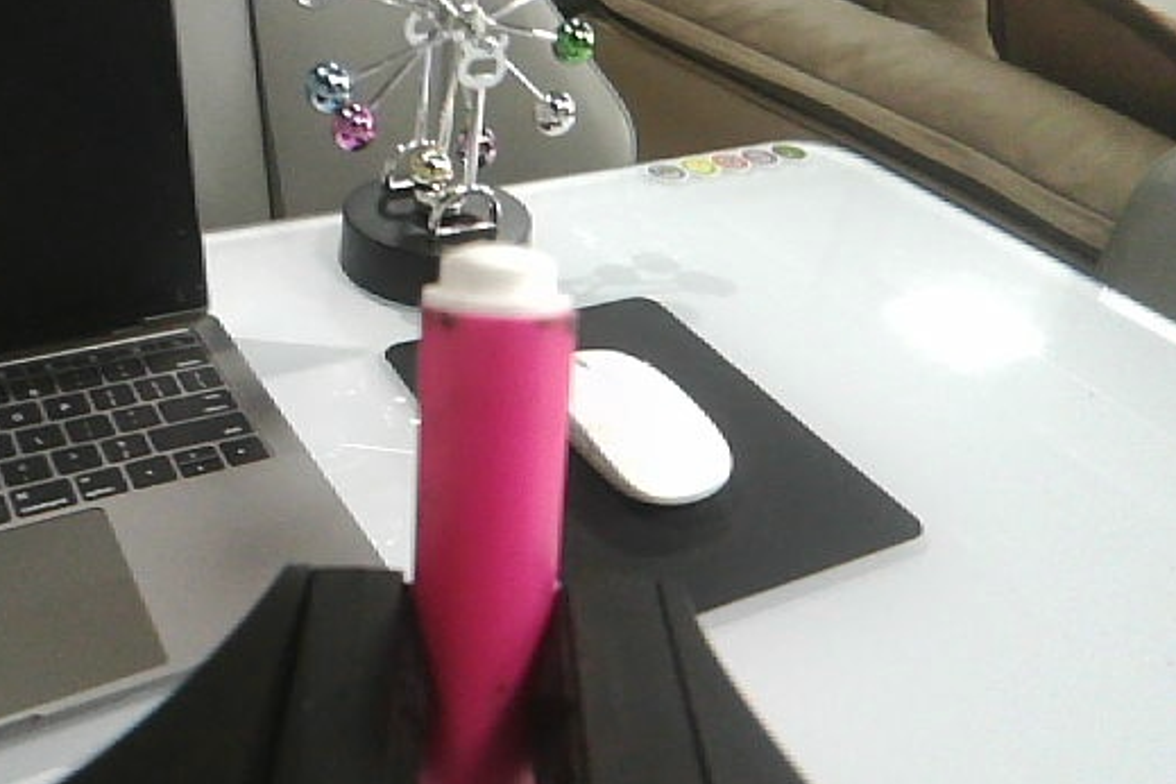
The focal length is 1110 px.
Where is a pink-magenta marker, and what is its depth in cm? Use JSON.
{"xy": [495, 350], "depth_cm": 9.7}
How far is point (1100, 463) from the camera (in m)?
0.531
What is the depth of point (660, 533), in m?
0.454
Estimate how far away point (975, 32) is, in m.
1.393
